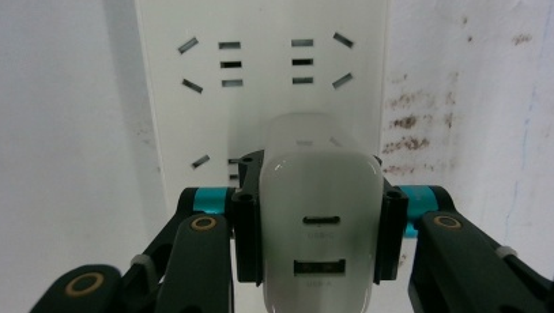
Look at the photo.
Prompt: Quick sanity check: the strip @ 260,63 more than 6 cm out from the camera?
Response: yes

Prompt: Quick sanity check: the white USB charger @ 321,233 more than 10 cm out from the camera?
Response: no

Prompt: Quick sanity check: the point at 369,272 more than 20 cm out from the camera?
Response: no

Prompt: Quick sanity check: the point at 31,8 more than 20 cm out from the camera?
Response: no

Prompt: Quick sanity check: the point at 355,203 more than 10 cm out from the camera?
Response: no

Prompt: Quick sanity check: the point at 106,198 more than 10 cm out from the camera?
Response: yes

